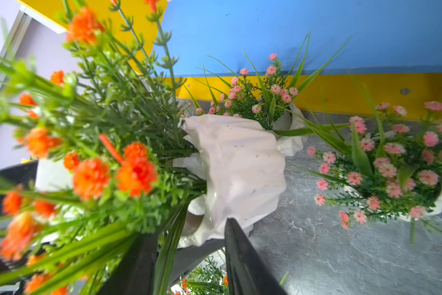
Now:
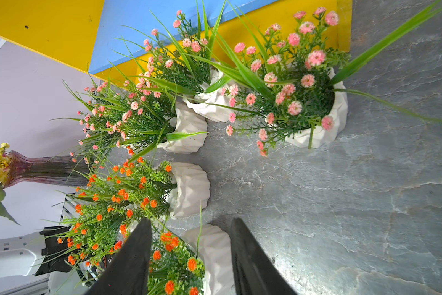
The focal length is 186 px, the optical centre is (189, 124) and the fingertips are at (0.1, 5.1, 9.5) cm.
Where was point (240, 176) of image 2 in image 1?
[291, 219]
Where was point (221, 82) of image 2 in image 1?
[299, 132]
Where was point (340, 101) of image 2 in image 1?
out of view
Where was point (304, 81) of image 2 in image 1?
[422, 177]
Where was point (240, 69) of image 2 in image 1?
[354, 151]
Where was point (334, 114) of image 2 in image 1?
[438, 205]
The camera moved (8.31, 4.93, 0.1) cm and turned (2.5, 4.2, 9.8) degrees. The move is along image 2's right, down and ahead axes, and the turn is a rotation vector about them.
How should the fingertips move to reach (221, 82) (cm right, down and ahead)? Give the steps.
Match in image 1: (299, 132)
Lens distortion: small
With the camera's turn undone = (299, 132) rotated by (-2.5, -4.2, -9.8) degrees = (282, 123)
Disparity in x = 282 − 221 = 61 px
Pixels from centre = 282 − 189 = 93 px
Depth = (focal length × move right − pixels from centre × move ahead) / disparity = (186 × 8.31 − 93 × 0.1) / 61 = (1545.66 − 9.3) / 61 = 1536.36 / 61 = 25.2 cm
Right of the camera ≈ 4.3 cm
Down from the camera ≈ -5.2 cm
From the fingertips = (right, down, depth) − fingertips = (4.3, -5.2, 25.2) − (0.1, 5.1, 9.5) = (4.2, -10.3, 15.7) cm
Is that point where the fingertips would close? no
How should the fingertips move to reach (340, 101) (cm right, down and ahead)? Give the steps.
Match in image 1: out of view, so can't triangulate
Depth by eye ≈ 18.3 cm
Right of the camera ≈ 14.9 cm
Down from the camera ≈ -2.1 cm
From the fingertips = (right, down, depth) − fingertips = (14.9, -2.1, 18.3) − (0.1, 5.1, 9.5) = (14.8, -7.2, 8.8) cm
Is that point where the fingertips would close? no
